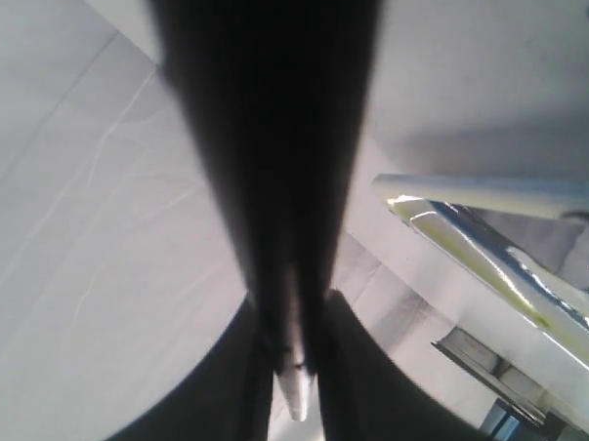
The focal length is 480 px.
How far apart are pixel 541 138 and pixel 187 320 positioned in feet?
2.07

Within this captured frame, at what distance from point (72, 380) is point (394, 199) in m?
0.56

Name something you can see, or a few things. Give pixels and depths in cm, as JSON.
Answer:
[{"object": "tray", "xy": [484, 269], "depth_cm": 18.7}]

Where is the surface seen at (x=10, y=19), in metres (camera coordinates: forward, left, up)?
(0.392, 0.236, 0.168)

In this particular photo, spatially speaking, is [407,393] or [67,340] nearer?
[407,393]

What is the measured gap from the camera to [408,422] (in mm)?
67

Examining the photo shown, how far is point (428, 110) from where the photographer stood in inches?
4.39

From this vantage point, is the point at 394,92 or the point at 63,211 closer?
the point at 394,92

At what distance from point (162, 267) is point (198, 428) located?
56.1cm

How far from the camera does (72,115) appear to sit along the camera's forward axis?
45.8 cm

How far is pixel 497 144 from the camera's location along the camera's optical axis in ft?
0.34

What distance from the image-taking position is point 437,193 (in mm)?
121

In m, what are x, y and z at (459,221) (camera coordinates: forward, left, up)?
(0.172, -0.058, 0.000)

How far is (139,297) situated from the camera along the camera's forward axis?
0.60 m

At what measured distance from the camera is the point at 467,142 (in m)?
0.11

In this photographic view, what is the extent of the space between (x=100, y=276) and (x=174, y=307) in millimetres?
122

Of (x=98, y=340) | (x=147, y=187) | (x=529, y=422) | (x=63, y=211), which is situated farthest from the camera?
(x=529, y=422)

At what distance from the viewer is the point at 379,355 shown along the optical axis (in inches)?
3.44
